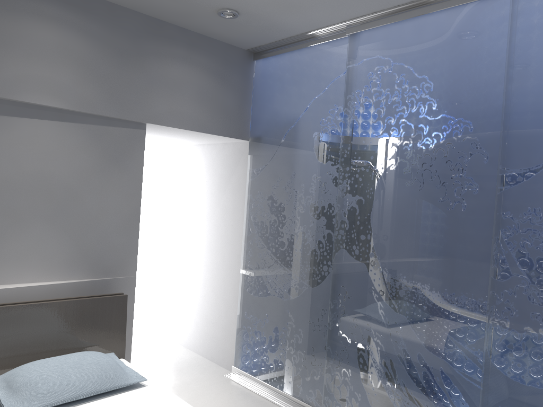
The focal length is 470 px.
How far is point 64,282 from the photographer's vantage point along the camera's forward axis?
3.00 m

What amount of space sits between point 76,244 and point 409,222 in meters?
2.13

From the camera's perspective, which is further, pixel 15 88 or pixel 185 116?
pixel 185 116

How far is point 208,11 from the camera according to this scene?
316cm

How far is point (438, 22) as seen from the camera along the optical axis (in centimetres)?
271

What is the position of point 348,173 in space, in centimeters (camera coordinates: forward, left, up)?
(315, -52, 20)

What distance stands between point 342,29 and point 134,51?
1444 millimetres

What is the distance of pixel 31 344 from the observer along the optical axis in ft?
8.93

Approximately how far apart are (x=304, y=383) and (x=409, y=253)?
1316 millimetres

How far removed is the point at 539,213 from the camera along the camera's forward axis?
2.25 meters

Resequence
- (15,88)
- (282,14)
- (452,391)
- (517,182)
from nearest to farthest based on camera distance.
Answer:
(517,182) < (452,391) < (15,88) < (282,14)

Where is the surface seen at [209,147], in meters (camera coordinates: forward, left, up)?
(4.46, 0.59, 0.53)

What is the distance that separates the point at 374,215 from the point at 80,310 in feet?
6.32

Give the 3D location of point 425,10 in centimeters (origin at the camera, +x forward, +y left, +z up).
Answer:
(277, -91, 114)

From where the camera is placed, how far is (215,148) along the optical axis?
438cm

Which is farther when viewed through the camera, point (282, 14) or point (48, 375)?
point (282, 14)

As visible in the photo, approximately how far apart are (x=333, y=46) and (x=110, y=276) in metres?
2.25

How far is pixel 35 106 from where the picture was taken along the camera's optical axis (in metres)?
2.88

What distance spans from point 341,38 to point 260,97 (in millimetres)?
894

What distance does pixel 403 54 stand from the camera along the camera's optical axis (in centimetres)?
287

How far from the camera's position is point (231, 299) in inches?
162

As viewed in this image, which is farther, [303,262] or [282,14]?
[303,262]

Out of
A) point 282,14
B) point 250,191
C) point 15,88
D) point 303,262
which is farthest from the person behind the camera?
point 250,191
